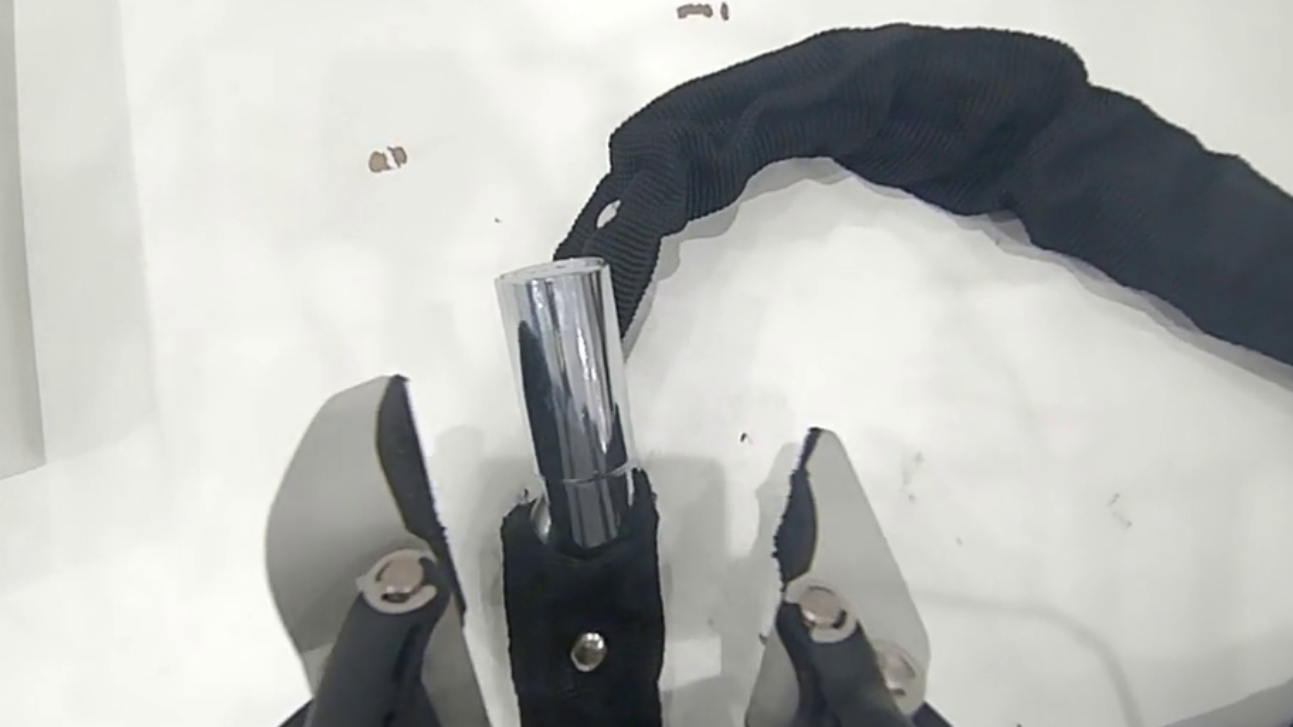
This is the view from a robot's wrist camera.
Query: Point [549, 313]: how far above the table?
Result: 1.5 inches
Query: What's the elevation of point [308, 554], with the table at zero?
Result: 2.3 inches
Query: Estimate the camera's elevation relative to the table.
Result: 5.5 inches
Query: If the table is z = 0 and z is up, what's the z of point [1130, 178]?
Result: 0.7 inches
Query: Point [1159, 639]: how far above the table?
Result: 0.0 inches
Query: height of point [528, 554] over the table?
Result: 0.9 inches
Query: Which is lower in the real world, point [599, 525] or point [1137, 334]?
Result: Point [1137, 334]
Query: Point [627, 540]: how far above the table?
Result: 0.9 inches
